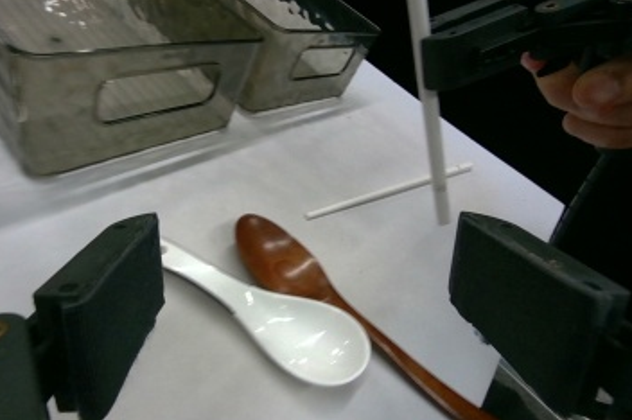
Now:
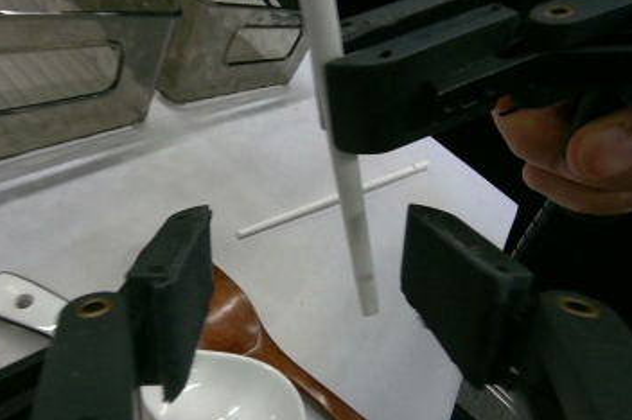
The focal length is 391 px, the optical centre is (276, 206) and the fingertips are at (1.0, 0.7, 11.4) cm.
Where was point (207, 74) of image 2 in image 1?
[276, 88]
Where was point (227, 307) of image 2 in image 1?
[302, 267]
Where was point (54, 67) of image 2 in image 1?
[170, 84]
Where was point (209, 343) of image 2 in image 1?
[290, 291]
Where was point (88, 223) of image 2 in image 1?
[193, 202]
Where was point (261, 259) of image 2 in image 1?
[326, 236]
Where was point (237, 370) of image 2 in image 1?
[316, 311]
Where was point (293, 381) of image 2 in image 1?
[359, 325]
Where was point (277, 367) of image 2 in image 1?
[346, 311]
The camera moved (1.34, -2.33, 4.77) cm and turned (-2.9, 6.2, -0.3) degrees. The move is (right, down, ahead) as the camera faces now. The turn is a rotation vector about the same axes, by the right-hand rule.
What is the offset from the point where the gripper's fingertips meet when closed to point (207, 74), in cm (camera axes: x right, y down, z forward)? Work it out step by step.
Same point in image 1: (276, 88)
Lens distortion: small
With the camera's turn undone = (276, 88) rotated by (2.9, -6.2, 0.3) degrees = (234, 65)
Shift in x = 234 − 207 = 27 px
Pixels from centre = 234 − 276 = -42 px
Depth = (focal length × move right − pixels from centre × move ahead) / shift = (391 × 1.34 − (-42) × 4.77) / 27 = (523.94 − (-200.34)) / 27 = 724.28 / 27 = 26.8 cm
Right of the camera = (x − centre x) × depth / focal length = (207 − 276) × 26.8 / 391 = -4.7 cm
Down from the camera = (y − centre y) × depth / focal length = (74 − 206) × 26.8 / 391 = -9.0 cm
From the fingertips = (right, down, depth) − fingertips = (-4.7, -9.0, 26.8) − (1.0, 0.7, 11.4) = (-5.7, -9.7, 15.4) cm
Would closing now pinch that exact spot? no
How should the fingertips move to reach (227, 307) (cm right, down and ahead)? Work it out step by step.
Same point in image 1: (302, 267)
Lens distortion: small
With the camera's turn undone = (302, 267) rotated by (2.9, -6.2, 0.3) degrees = (259, 247)
Shift in y = 247 − 307 = -60 px
Pixels from centre = 247 − 206 = 41 px
Depth = (focal length × move down − pixels from centre × move ahead) / shift = (391 × (-2.33) − 41 × 4.77) / (-60) = (-911.03 − 195.57) / (-60) = -1106.6 / (-60) = 18.4 cm
Right of the camera = (x − centre x) × depth / focal length = (227 − 276) × 18.4 / 391 = -2.3 cm
Down from the camera = (y − centre y) × depth / focal length = (307 − 206) × 18.4 / 391 = 4.8 cm
From the fingertips = (right, down, depth) − fingertips = (-2.3, 4.8, 18.4) − (1.0, 0.7, 11.4) = (-3.3, 4.1, 7.0) cm
Would closing now pinch that exact spot? no
